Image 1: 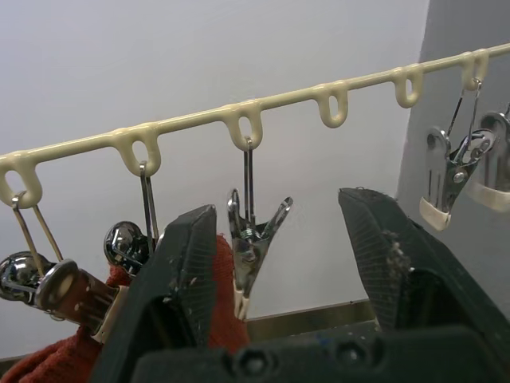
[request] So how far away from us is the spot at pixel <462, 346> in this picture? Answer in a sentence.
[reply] The distance between the lens and the spot at pixel <462, 346> is 2 inches.
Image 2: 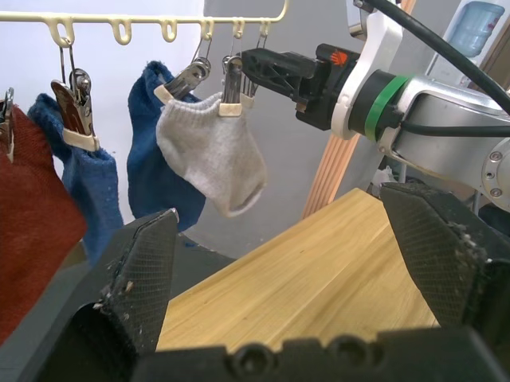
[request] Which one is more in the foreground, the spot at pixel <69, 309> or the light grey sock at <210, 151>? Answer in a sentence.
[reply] Looking at the spot at pixel <69, 309> and the light grey sock at <210, 151>, the camera sits closer to the spot at pixel <69, 309>.
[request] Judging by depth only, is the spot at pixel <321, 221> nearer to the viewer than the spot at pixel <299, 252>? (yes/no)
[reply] No
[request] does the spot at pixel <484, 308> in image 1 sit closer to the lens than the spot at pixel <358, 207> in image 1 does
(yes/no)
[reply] Yes
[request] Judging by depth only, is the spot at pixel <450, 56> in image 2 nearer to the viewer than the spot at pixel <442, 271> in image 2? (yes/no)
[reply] No
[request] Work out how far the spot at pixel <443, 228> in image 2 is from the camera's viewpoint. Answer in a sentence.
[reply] From where the picture was taken, the spot at pixel <443, 228> in image 2 is about 3 inches away.
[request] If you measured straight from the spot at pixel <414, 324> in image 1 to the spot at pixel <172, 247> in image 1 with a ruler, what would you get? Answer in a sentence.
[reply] Taking depth into account, the spot at pixel <414, 324> in image 1 and the spot at pixel <172, 247> in image 1 are 2 inches apart.
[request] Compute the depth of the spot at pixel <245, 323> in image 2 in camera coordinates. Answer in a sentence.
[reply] The depth of the spot at pixel <245, 323> in image 2 is 13 inches.
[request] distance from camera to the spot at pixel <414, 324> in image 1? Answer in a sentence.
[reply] From the lens, the spot at pixel <414, 324> in image 1 is about 3 inches away.
